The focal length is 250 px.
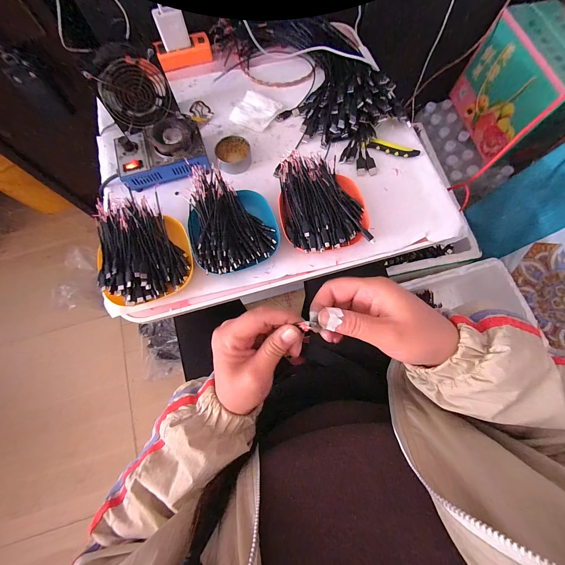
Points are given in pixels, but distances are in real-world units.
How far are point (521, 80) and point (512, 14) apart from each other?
182mm

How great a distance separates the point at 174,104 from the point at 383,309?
549 millimetres

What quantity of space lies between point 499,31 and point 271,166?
0.783m

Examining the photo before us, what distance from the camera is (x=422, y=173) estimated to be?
458mm

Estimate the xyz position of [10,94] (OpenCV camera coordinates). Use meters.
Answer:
(-0.653, -0.451, 0.603)

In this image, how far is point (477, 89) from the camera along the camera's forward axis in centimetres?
77.4

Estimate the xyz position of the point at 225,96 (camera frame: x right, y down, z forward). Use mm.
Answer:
(-118, -385, 522)

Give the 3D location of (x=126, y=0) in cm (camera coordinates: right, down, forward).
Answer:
(-28.2, -50.8, 45.4)

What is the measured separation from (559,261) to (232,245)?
757 mm

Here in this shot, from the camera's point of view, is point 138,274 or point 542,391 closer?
point 542,391

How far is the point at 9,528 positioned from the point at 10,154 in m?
1.142

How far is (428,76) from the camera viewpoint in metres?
0.785

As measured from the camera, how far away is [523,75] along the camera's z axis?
0.638 metres

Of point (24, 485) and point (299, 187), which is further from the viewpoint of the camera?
point (24, 485)

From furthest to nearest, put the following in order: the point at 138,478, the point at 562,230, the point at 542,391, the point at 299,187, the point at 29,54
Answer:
the point at 562,230
the point at 29,54
the point at 299,187
the point at 138,478
the point at 542,391

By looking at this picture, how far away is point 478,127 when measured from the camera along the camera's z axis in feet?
2.603

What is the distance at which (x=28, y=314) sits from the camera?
1.132 metres

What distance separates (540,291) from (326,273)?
64.4 centimetres

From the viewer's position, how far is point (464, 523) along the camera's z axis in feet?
0.466

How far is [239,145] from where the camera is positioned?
0.465 m

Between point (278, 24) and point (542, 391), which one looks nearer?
point (542, 391)

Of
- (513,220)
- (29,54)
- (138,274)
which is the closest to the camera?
(138,274)

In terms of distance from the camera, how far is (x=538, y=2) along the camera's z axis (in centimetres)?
65.8
